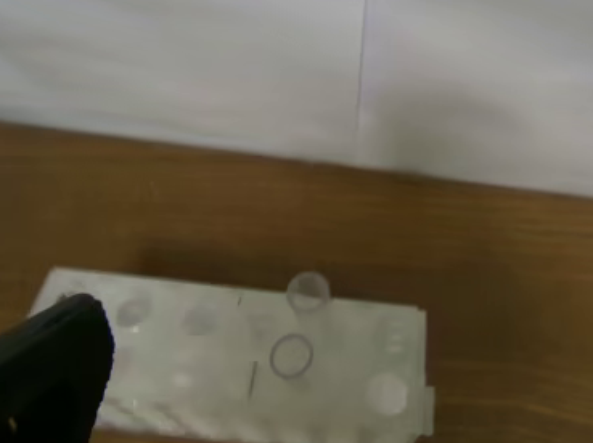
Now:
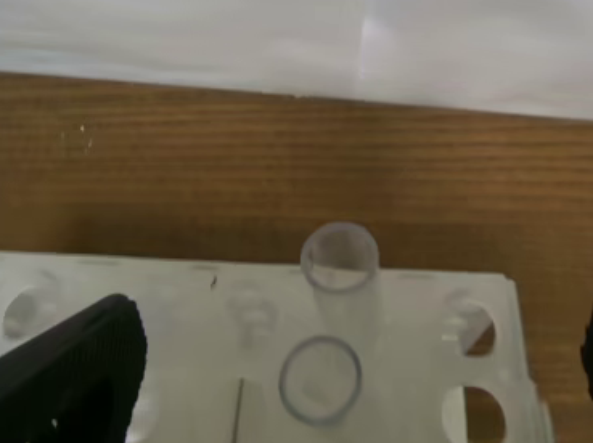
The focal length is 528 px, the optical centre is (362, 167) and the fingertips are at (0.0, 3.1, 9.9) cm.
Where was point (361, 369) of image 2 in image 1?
[313, 352]
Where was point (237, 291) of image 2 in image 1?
[253, 308]
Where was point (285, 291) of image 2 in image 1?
[281, 309]
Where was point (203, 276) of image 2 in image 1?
[233, 297]
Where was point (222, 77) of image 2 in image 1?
[253, 145]
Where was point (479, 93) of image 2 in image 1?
[450, 167]
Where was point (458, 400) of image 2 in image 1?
[381, 381]
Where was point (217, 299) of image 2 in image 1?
[241, 312]
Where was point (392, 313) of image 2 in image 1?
[341, 326]
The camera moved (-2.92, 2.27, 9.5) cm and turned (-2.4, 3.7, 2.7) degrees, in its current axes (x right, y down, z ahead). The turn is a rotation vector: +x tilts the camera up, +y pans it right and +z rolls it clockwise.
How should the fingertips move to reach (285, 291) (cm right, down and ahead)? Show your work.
Same point in image 1: (281, 309)
Lens distortion: small
Without the rotation = (281, 309) rotated by (2.4, -3.7, -2.7) degrees = (253, 291)
Disparity in x = 253 - 285 = -32 px
Pixels from centre = 253 - 362 = -109 px
Depth = (focal length * move right - pixels from centre * move ahead) / disparity = (528 * (-2.92) - (-109) * 9.5) / (-32) = (-1541.76 - (-1035.5)) / (-32) = -506.26 / (-32) = 15.8 cm
Right of the camera = (x - centre x) * depth / focal length = (285 - 362) * 15.8 / 528 = -2.3 cm
Down from the camera = (y - centre y) * depth / focal length = (291 - 167) * 15.8 / 528 = 3.7 cm
From the fingertips = (right, down, depth) - fingertips = (-2.3, 3.7, 15.8) - (0.0, 3.1, 9.9) = (-2.3, 0.6, 5.9) cm
Between the fingers? no
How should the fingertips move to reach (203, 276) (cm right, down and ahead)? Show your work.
Same point in image 1: (233, 297)
Lens distortion: small
Without the rotation = (233, 297) rotated by (2.4, -3.7, -2.7) degrees = (204, 283)
Disparity in y = 283 - 276 = 7 px, too small to triangulate
Depth by eye: about 15.1 cm
Right of the camera = (x - centre x) * depth / focal length = (203 - 362) * 15.1 / 528 = -4.5 cm
Down from the camera = (y - centre y) * depth / focal length = (276 - 167) * 15.1 / 528 = 3.1 cm
From the fingertips = (right, down, depth) - fingertips = (-4.5, 3.1, 15.1) - (0.0, 3.1, 9.9) = (-4.5, 0.0, 5.2) cm
Between the fingers? no
